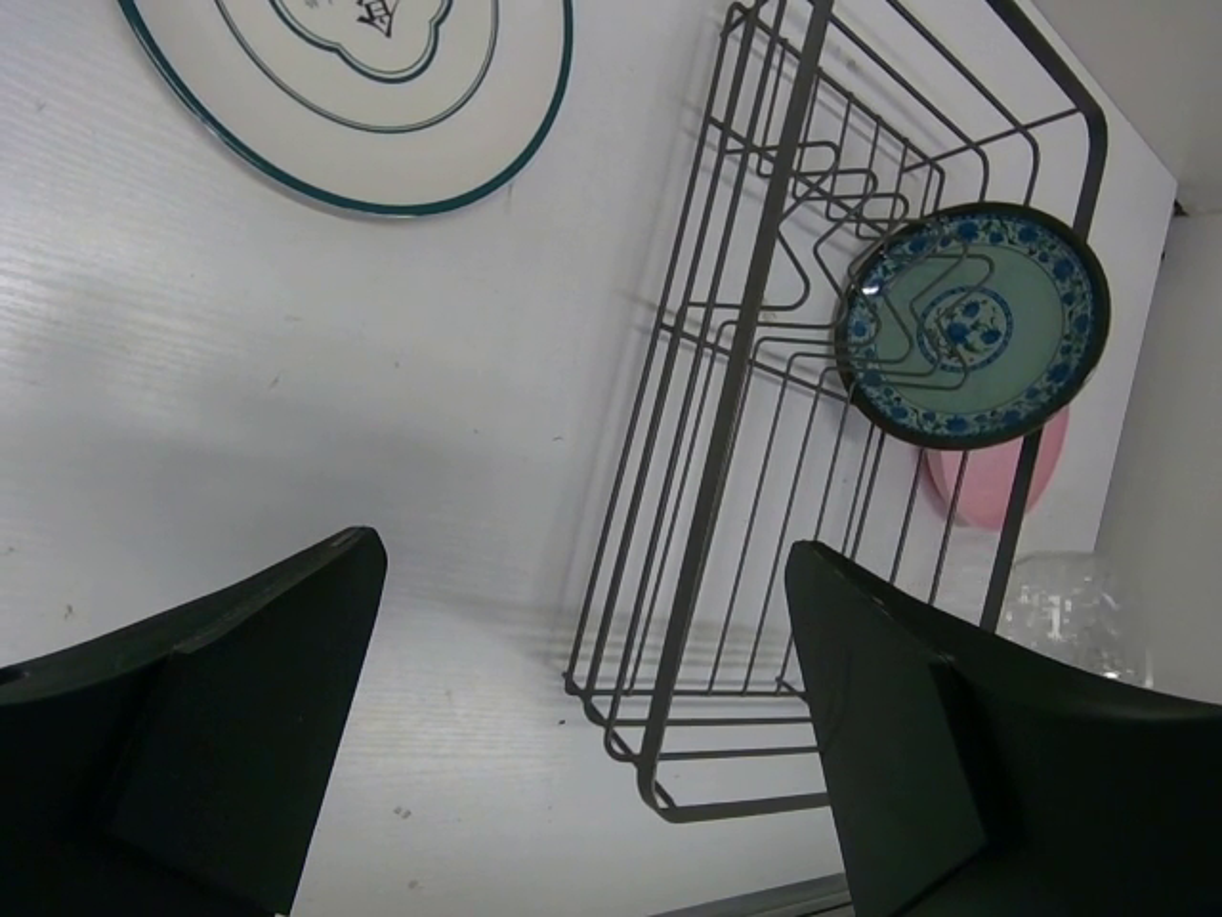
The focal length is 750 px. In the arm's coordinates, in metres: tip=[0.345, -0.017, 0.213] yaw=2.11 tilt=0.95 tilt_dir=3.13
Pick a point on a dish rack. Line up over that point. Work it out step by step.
Dish rack: pixel (863, 115)
Going straight down, the gripper lands at: (314, 458)
Gap right in the picture ≈ 0.342 m
Gap up in the picture ≈ 0.202 m
Picture right, in the arm's axes = (cos(yaw), sin(yaw)) = (cos(2.11), sin(2.11)) = (-0.513, 0.858)
Picture up, in the arm's axes = (-sin(yaw), cos(yaw)) = (-0.858, -0.513)
Move = gap right · picture right + gap up · picture up = 0.342 · (-0.513, 0.858) + 0.202 · (-0.858, -0.513) = (-0.349, 0.190) m
Target = tip + move = (0.345, -0.017) + (-0.349, 0.190) = (-0.004, 0.173) m
Distance to move = √((-0.349)² + 0.190²) = 0.397 m
Lined up to begin with (within 0.02 m)? 0.397 ≥ 0.02, so no
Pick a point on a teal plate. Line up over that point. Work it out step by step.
Teal plate: pixel (974, 323)
Going straight down, the gripper lands at: (314, 458)
Gap right in the picture ≈ 0.358 m
Gap up in the picture ≈ 0.067 m
Picture right, in the arm's axes = (cos(yaw), sin(yaw)) = (cos(2.11), sin(2.11)) = (-0.513, 0.858)
Picture up, in the arm's axes = (-sin(yaw), cos(yaw)) = (-0.858, -0.513)
Move = gap right · picture right + gap up · picture up = 0.358 · (-0.513, 0.858) + 0.067 · (-0.858, -0.513) = (-0.241, 0.273) m
Target = tip + move = (0.345, -0.017) + (-0.241, 0.273) = (0.104, 0.256) m
Distance to move = √((-0.241)² + 0.273²) = 0.364 m
Lined up to begin with (within 0.02 m)? 0.364 ≥ 0.02, so no
